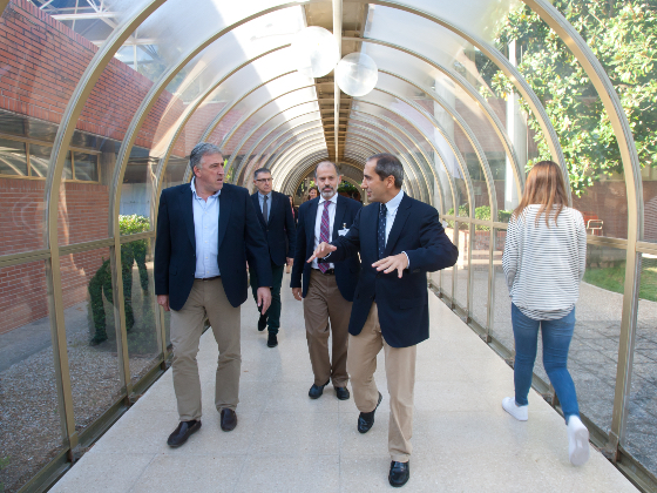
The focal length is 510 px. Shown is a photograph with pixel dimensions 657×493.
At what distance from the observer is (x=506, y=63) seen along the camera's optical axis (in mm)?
4385

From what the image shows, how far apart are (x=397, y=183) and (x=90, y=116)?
224 centimetres

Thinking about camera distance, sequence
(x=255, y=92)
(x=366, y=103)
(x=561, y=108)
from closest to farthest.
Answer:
(x=561, y=108) → (x=255, y=92) → (x=366, y=103)

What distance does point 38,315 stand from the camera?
2999 mm

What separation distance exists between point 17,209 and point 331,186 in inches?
84.8

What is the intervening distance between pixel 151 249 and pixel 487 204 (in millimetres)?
3965

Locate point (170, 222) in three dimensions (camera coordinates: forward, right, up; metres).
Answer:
(3.41, -1.07, 0.16)

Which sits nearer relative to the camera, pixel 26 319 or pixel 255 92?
pixel 26 319

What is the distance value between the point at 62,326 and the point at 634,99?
3815 millimetres

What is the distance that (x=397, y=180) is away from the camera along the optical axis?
9.74ft

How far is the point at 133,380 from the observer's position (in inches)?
170

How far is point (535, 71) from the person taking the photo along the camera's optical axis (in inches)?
167

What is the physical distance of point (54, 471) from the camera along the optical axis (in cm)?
305

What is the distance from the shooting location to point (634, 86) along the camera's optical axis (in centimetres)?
307

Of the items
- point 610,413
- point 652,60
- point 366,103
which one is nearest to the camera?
point 652,60

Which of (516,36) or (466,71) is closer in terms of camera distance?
(516,36)

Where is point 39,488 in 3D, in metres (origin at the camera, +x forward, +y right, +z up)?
(2.86, -1.65, -1.38)

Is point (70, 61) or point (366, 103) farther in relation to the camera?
point (366, 103)

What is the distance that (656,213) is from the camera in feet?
9.79

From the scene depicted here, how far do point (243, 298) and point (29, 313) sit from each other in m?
1.30

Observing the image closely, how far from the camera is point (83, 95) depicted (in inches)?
128

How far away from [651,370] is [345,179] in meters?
27.9

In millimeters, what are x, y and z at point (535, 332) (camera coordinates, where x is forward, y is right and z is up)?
(3471, 1412, -588)
